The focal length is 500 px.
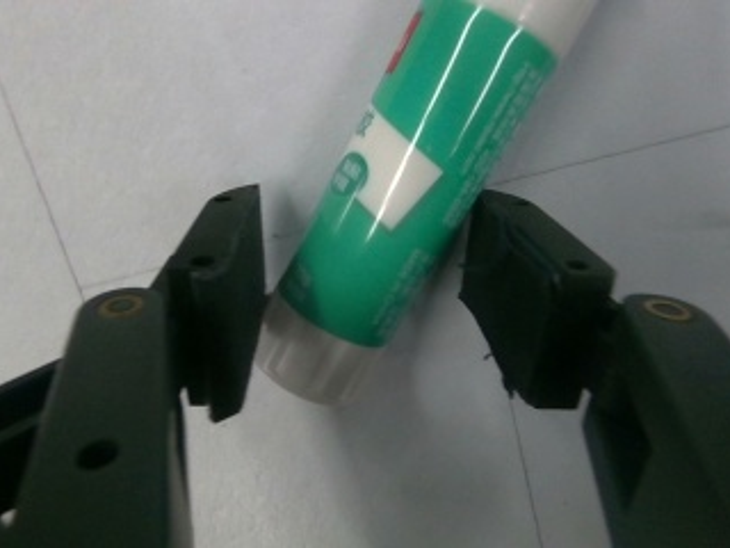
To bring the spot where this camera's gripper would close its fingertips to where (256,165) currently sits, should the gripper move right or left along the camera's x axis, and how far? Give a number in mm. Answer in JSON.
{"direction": "left", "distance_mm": 21}

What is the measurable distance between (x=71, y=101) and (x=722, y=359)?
0.12 metres

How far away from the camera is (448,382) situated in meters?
0.12

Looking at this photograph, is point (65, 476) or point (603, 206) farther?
point (603, 206)

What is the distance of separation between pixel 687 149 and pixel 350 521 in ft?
0.38

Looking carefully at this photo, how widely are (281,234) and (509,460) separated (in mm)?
76

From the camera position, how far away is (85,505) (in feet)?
0.14

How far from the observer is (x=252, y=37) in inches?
3.91

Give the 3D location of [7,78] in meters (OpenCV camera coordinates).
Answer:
(-0.078, -0.043, 0.103)

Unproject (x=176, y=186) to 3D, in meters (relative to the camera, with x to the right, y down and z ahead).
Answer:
(-0.042, -0.020, 0.108)

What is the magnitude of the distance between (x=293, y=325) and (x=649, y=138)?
0.08 metres

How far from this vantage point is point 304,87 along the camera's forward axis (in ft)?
0.33

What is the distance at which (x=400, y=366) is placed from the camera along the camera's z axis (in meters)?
0.12

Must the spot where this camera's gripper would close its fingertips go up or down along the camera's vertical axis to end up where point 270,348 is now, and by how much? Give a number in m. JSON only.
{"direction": "down", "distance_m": 0.018}

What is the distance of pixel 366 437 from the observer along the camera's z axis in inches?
4.77

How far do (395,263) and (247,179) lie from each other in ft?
0.14

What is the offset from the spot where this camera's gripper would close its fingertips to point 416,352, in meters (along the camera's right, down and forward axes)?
(0.014, 0.023, 0.007)

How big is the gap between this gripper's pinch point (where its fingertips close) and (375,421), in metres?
0.04

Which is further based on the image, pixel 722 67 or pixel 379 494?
pixel 379 494

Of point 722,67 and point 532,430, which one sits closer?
point 722,67

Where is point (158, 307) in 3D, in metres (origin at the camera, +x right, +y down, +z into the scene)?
(-0.029, 0.005, 0.068)

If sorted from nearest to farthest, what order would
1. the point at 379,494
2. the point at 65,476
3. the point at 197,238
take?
1. the point at 65,476
2. the point at 197,238
3. the point at 379,494

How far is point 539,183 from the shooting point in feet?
0.34

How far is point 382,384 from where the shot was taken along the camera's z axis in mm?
117

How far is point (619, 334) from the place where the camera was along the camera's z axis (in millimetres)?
71

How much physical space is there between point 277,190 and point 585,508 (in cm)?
10.4

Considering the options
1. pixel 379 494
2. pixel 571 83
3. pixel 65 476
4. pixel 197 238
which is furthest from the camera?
pixel 379 494
